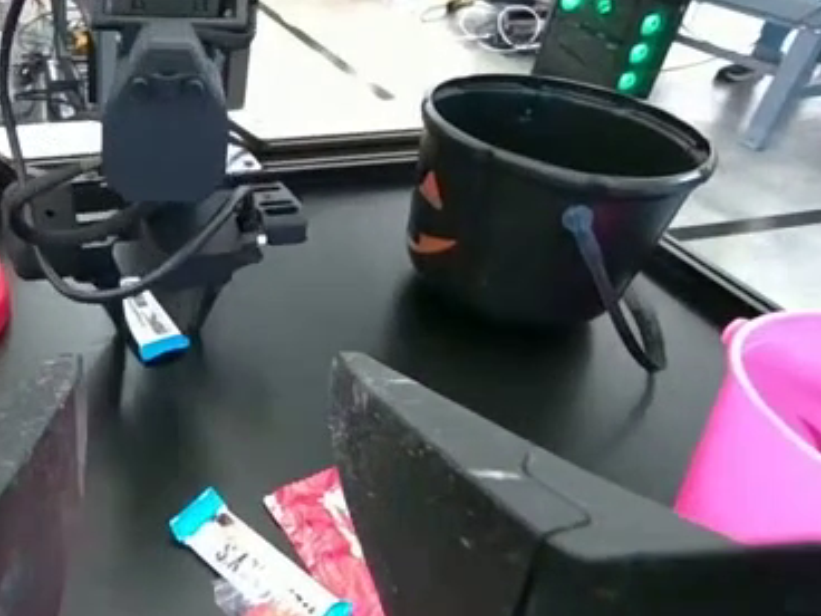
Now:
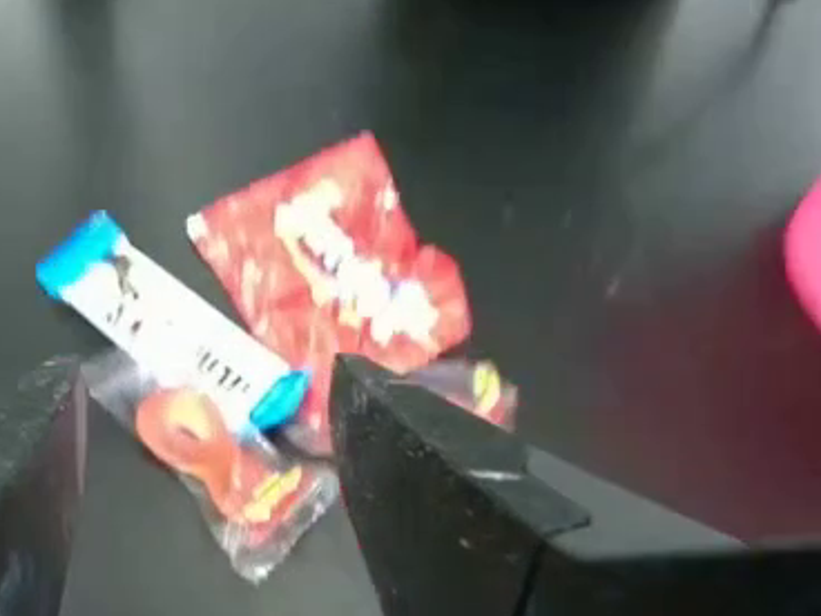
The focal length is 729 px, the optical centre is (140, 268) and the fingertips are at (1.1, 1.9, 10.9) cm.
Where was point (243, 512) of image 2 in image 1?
out of view
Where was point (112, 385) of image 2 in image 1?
[226, 599]
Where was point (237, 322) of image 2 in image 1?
[302, 567]
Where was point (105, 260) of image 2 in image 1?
[213, 519]
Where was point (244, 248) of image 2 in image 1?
[304, 518]
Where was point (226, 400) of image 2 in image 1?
out of view
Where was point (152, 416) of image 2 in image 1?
out of view
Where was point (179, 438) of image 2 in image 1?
out of view
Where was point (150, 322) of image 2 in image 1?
[246, 564]
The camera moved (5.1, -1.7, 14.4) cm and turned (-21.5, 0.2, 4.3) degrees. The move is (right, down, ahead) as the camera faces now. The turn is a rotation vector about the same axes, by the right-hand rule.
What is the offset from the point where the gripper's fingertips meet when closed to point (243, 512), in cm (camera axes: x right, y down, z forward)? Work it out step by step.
Match in image 1: out of view, so can't triangulate
Depth by eye ≈ 19.3 cm
Right of the camera = (x - centre x) × depth / focal length = (243 - 140) × 19.3 / 729 = 2.7 cm
Down from the camera = (y - centre y) × depth / focal length = (512 - 268) × 19.3 / 729 = 6.5 cm
Offset = (right, down, depth) - fingertips = (2.7, 6.5, 19.3) - (1.1, 1.9, 10.9) = (1.6, 4.6, 8.4) cm
Between the fingers? no
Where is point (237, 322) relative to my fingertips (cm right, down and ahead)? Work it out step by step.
Match in image 1: (302, 567)
Lens distortion: small
Without the rotation = (302, 567) rotated by (21.5, -0.2, -4.3) degrees = (298, 267)
Disparity in x = 298 - 237 = 61 px
Pixels from centre = 298 - 140 = 158 px
Depth = (focal length × move right - pixels from centre × move ahead) / disparity = (729 × 5.1 - 158 × 14.4) / 61 = (3717.9 - 2275.2) / 61 = 1442.7 / 61 = 23.7 cm
Right of the camera = (x - centre x) × depth / focal length = (237 - 140) × 23.7 / 729 = 3.2 cm
Down from the camera = (y - centre y) × depth / focal length = (322 - 268) × 23.7 / 729 = 1.8 cm
Offset = (right, down, depth) - fingertips = (3.2, 1.8, 23.7) - (1.1, 1.9, 10.9) = (2.1, -0.1, 12.8) cm
Between the fingers? no
